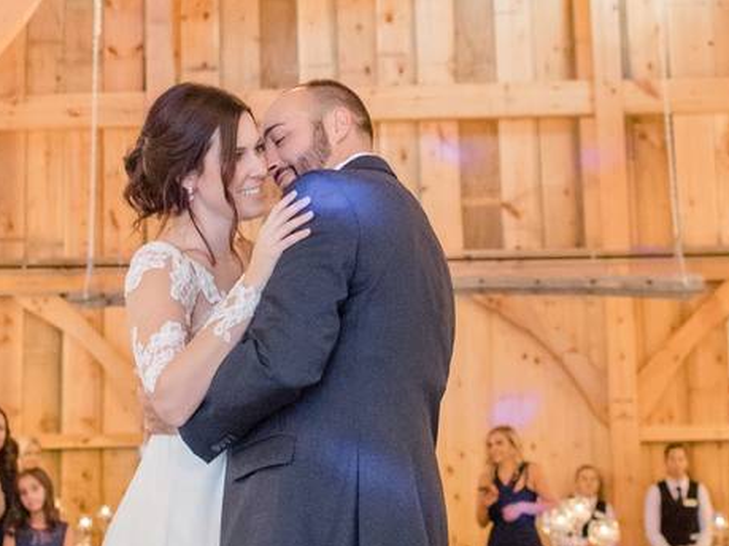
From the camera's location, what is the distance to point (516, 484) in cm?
851

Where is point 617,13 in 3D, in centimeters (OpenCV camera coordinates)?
(199, -205, 1243)

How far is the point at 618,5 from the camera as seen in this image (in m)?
12.5

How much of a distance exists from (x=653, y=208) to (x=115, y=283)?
4.24 metres

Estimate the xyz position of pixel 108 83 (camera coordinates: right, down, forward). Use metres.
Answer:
(-2.05, -1.53, 12.31)

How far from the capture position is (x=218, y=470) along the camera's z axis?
8.12 ft

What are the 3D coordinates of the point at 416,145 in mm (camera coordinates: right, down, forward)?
(409, -1007, 12250)

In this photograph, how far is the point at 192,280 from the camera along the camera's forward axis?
254 cm

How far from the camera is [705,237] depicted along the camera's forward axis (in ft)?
40.2

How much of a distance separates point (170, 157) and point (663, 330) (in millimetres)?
9913

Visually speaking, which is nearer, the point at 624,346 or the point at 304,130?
the point at 304,130

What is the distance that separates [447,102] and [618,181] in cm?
146

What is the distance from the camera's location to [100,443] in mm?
11736

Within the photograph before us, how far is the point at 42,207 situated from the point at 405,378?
10.3m

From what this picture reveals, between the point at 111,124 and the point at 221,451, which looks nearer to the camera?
the point at 221,451

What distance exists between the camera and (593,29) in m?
12.4

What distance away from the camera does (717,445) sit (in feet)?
39.5

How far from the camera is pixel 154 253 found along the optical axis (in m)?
2.54

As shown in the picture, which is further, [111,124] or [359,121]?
[111,124]

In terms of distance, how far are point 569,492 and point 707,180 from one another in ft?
8.84

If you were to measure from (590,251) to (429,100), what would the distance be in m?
1.71
